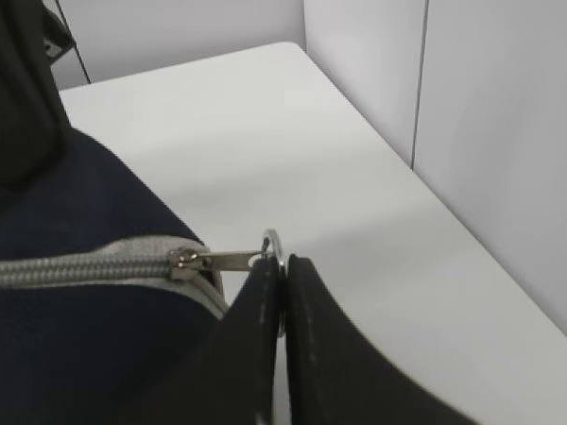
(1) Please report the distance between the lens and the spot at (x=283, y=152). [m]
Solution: 0.555
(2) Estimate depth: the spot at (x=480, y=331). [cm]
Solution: 33.6
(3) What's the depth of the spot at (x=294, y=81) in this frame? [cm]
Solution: 70.5
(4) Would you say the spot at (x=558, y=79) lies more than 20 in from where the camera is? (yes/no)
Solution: no
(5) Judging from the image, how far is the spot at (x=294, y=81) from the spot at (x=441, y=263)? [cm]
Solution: 41.5
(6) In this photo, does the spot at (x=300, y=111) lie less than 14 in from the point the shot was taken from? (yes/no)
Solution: no
